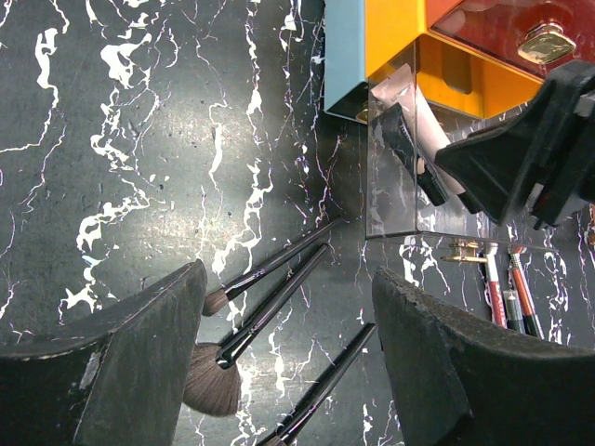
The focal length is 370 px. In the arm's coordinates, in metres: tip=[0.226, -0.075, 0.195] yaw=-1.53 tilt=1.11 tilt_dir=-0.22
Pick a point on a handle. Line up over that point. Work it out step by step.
Handle: pixel (238, 343)
Going straight down, the gripper lands at: (192, 280)
Gap right in the picture ≈ 0.039 m
Gap up in the picture ≈ -0.053 m
Picture right, in the arm's axes = (cos(yaw), sin(yaw)) = (cos(-1.53), sin(-1.53)) = (0.041, -0.999)
Picture up, in the arm's axes = (-sin(yaw), cos(yaw)) = (0.999, 0.041)
Move = gap right × picture right + gap up × picture up = 0.039 × (0.041, -0.999) + (-0.053) × (0.999, 0.041) = (-0.051, -0.041) m
Target = tip + move = (0.226, -0.075) + (-0.051, -0.041) = (0.175, -0.116) m
Length of the move = √((-0.051)² + (-0.041)²) = 0.065 m
Lined up to begin with (within 0.02 m)? 0.065 ≥ 0.02, so no
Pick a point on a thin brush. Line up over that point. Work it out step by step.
Thin brush: pixel (214, 381)
Going straight down, the gripper lands at: (192, 280)
Gap right in the picture ≈ 0.019 m
Gap up in the picture ≈ -0.082 m
Picture right, in the arm's axes = (cos(yaw), sin(yaw)) = (cos(-1.53), sin(-1.53)) = (0.041, -0.999)
Picture up, in the arm's axes = (-sin(yaw), cos(yaw)) = (0.999, 0.041)
Move = gap right × picture right + gap up × picture up = 0.019 × (0.041, -0.999) + (-0.082) × (0.999, 0.041) = (-0.081, -0.022) m
Target = tip + move = (0.226, -0.075) + (-0.081, -0.022) = (0.145, -0.097) m
Length of the move = √((-0.081)² + (-0.022)²) = 0.084 m
Lined up to begin with (within 0.02 m)? 0.084 ≥ 0.02, so no
